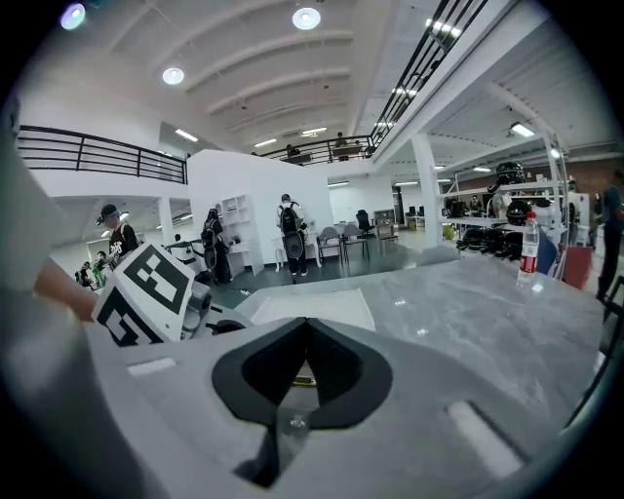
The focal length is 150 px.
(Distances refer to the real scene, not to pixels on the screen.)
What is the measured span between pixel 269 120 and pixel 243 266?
5831 mm

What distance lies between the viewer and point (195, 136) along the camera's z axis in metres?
3.636

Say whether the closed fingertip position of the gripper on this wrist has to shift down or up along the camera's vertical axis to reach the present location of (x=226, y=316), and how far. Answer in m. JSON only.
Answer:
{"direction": "down", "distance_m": 0.036}

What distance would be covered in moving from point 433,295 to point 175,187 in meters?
5.240

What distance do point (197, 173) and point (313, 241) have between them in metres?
3.755

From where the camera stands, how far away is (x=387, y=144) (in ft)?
9.674

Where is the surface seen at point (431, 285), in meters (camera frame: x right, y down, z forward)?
(0.427, 0.136, 0.418)

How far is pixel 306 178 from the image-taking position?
126.55 inches

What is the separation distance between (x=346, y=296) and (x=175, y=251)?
12.521 ft

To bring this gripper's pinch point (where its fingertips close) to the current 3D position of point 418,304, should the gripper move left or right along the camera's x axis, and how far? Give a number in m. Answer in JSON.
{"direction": "right", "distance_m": 0.319}

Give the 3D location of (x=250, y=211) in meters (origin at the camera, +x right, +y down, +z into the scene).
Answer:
(-1.406, -0.819, 3.343)

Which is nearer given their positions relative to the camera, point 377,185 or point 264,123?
point 377,185

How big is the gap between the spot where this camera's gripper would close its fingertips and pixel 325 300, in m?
0.248

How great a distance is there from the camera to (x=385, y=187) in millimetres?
4371

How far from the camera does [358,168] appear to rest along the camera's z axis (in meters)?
4.104

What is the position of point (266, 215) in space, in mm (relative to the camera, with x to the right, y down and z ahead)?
(-1012, -726, 3418)

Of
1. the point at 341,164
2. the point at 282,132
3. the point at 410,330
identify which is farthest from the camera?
the point at 282,132

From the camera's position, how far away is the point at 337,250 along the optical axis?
3.383 meters

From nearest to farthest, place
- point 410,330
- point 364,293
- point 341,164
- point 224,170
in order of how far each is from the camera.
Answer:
point 410,330, point 364,293, point 224,170, point 341,164

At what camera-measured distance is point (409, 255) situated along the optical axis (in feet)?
8.939

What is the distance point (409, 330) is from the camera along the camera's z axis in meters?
0.267

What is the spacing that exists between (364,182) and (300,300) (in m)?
4.962

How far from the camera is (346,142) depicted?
4187 mm

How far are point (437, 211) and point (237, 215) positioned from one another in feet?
13.797

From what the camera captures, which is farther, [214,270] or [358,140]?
[358,140]

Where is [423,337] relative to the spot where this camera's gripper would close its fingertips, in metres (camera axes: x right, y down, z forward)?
(0.250, 0.142, 0.129)

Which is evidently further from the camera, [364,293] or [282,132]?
[282,132]
